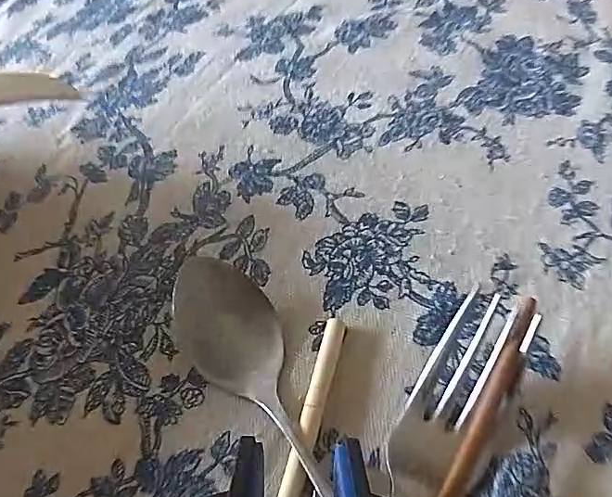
What is the distance between the camera and the surface at (424, 212)? Report lengths in m. Return JSON.
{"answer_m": 0.188}
What's the z-distance of the surface at (541, 77) from the camera? Report lengths in m. Return JSON.
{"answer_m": 0.228}
0.3 m — is the surface at (362, 402) closer than that to the camera? Return JSON.
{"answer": true}
What is the distance between the camera and the surface at (57, 19)? Report lengths in m. Return JSON.
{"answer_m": 0.300}
Is it the case that the surface at (137, 315) is closer to the camera than the surface at (610, 9)? Return JSON.
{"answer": true}
Less than 0.4 m from the camera: is that where the surface at (84, 216) is? Return JSON.
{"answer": true}
I'd like to know the distance between the surface at (137, 315) and the surface at (541, 77). Report lengths in m. Return JSON.
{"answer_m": 0.192}
